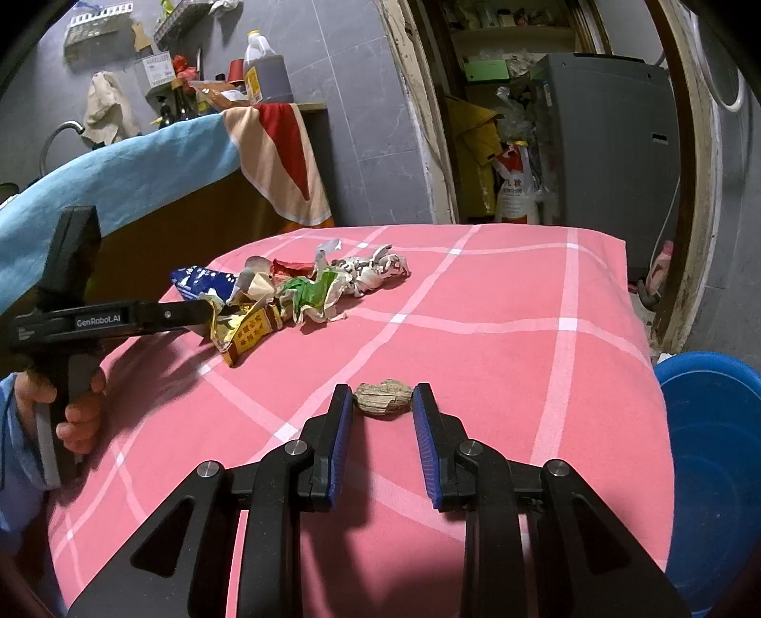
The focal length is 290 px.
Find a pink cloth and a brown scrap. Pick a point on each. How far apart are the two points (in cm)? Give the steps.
Pink cloth: pixel (500, 342), depth ≈ 13.8 cm
Brown scrap: pixel (383, 398), depth ≈ 12.2 cm
Offset across the image ≈ 6.3 cm
Depth offset = 13.8 - 12.2 = 1.6 cm
Total distance = sqrt(offset across the image^2 + depth offset^2) = sqrt(6.3^2 + 1.6^2) = 6.5 cm
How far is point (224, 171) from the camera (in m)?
0.386
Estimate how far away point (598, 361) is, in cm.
10.1
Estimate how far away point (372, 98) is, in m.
0.534
